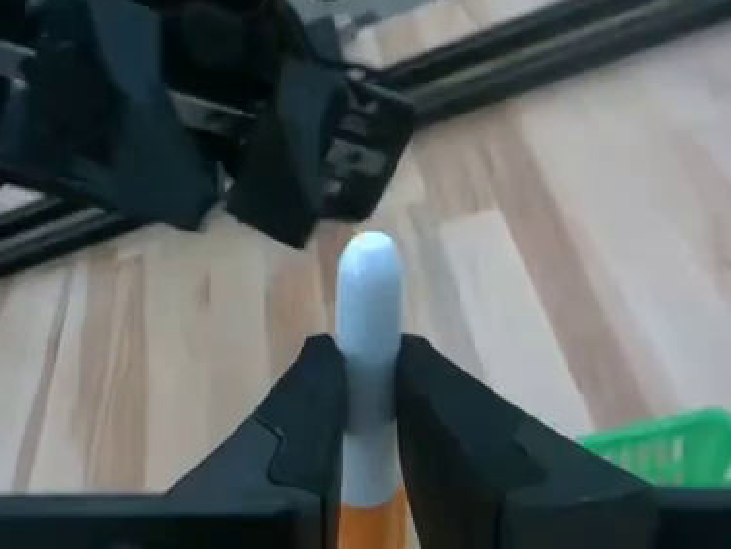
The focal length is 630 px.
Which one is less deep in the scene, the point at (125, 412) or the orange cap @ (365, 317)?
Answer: Looks like the orange cap @ (365, 317).
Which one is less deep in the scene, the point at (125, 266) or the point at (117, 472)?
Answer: Looks like the point at (117, 472).
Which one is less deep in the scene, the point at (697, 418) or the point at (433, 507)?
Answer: Looks like the point at (433, 507).
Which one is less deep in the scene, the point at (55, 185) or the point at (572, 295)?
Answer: Looks like the point at (55, 185).
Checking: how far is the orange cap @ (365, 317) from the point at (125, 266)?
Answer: Best guess: 46.7 cm.
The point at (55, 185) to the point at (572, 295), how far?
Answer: Looks like 29.5 cm.
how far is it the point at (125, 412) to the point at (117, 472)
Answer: Close to 4.3 cm.
